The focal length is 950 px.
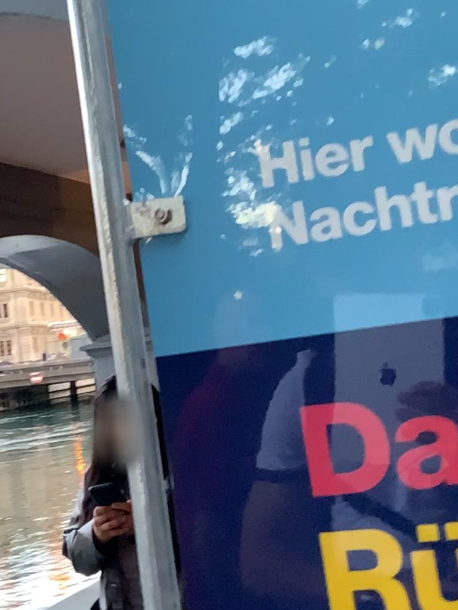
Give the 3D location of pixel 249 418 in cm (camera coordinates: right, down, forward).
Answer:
(2, 9, 76)

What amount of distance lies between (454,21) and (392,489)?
1.19 feet

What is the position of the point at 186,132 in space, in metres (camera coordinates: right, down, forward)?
(-0.03, -0.14, 0.77)

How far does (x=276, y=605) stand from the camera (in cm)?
76

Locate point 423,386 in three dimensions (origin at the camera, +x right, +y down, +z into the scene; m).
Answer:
(0.15, 0.06, 0.73)

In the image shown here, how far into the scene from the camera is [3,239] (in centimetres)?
277

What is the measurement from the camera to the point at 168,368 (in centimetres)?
77

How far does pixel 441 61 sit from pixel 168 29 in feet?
0.73

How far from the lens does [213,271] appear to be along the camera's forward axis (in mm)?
769

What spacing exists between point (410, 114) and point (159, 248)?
8.8 inches

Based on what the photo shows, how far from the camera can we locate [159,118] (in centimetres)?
78

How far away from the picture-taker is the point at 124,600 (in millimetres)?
2512

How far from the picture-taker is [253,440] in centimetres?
76

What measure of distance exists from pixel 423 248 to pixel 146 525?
0.31 meters

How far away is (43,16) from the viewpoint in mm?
1616

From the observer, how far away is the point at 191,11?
77 centimetres
